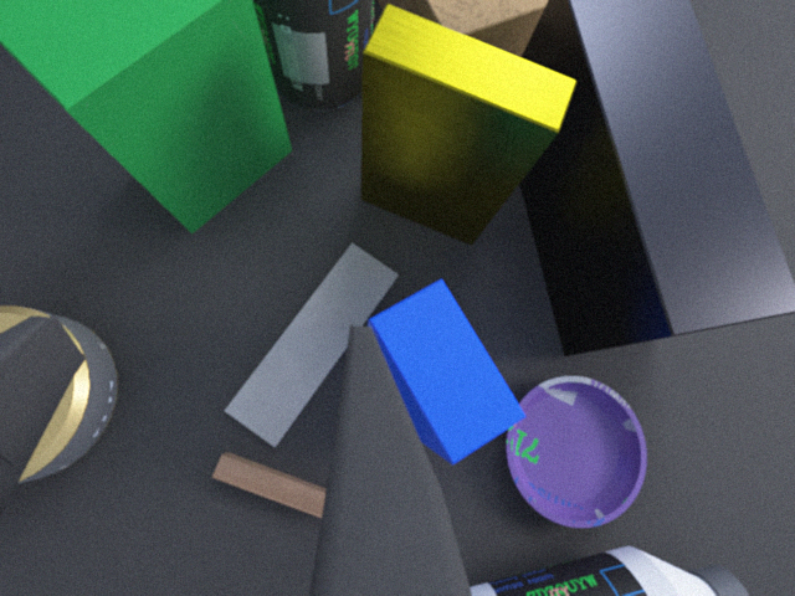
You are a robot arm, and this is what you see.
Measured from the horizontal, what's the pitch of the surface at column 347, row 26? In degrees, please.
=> 90
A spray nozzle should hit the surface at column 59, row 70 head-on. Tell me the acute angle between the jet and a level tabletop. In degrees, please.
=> 90
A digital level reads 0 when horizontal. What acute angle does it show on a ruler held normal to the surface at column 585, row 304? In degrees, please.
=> 0
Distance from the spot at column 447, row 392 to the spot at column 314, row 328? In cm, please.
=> 11
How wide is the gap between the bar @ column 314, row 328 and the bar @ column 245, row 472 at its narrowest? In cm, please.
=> 1
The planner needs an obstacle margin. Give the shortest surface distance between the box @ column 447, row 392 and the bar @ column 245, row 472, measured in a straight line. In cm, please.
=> 5
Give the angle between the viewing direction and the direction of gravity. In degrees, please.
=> 13
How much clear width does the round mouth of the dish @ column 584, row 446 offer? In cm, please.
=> 7
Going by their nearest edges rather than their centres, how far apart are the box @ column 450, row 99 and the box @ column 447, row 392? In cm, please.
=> 5
